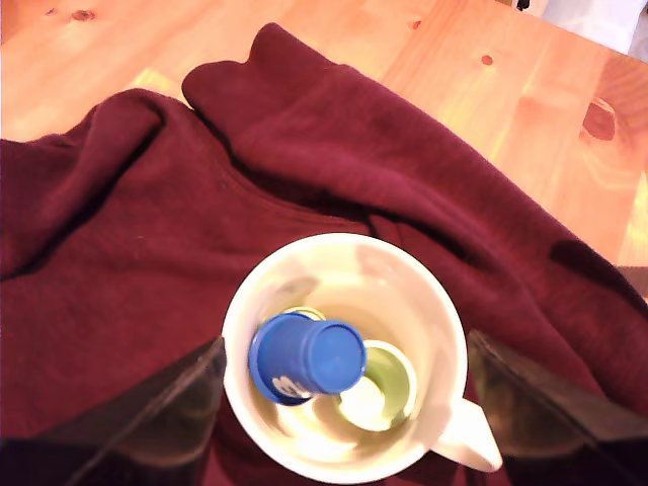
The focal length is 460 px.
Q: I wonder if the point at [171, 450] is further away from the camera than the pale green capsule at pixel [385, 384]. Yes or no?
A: no
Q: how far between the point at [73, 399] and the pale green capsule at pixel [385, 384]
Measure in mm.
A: roughly 144 mm
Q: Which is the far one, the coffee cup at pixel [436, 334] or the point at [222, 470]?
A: the point at [222, 470]
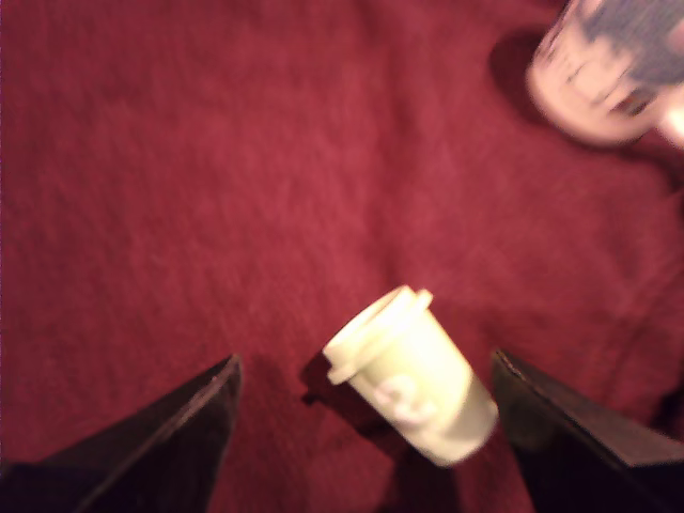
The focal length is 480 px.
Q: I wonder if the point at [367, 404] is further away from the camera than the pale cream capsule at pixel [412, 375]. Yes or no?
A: yes
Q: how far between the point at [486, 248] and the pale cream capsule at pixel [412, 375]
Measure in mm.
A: roughly 82 mm
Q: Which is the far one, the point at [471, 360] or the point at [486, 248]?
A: the point at [486, 248]
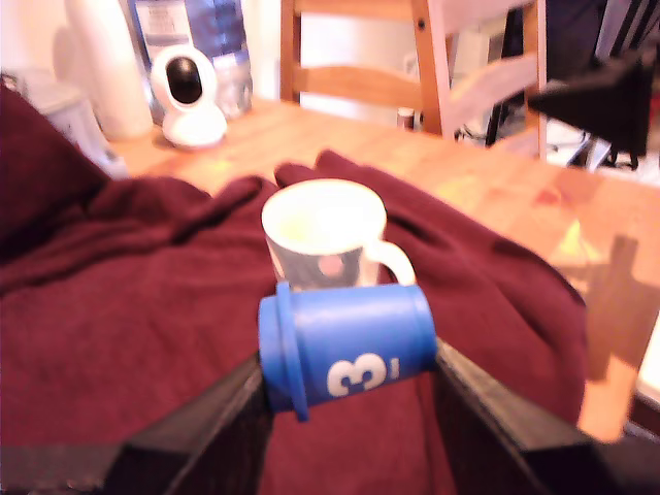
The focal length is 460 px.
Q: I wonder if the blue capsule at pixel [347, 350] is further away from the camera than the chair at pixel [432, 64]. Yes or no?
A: no
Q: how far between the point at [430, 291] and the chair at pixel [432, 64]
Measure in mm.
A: roughly 398 mm
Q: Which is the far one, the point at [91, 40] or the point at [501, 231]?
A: the point at [91, 40]
